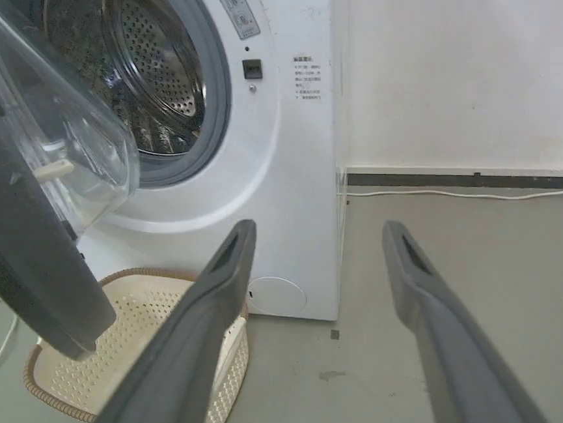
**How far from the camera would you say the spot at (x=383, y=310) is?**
It's about 652 millimeters away.

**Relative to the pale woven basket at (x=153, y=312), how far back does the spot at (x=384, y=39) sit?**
Estimated 130 millimeters.

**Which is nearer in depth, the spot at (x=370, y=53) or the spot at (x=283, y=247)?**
the spot at (x=283, y=247)

